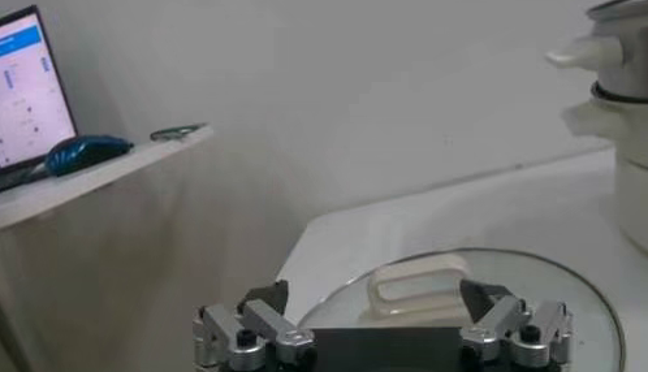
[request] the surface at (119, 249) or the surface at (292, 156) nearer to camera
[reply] the surface at (292, 156)
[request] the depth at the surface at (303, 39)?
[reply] 693 millimetres
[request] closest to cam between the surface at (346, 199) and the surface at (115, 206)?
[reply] the surface at (346, 199)
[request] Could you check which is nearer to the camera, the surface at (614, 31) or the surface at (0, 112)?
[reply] the surface at (614, 31)
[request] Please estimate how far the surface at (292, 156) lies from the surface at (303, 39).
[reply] 197 millimetres
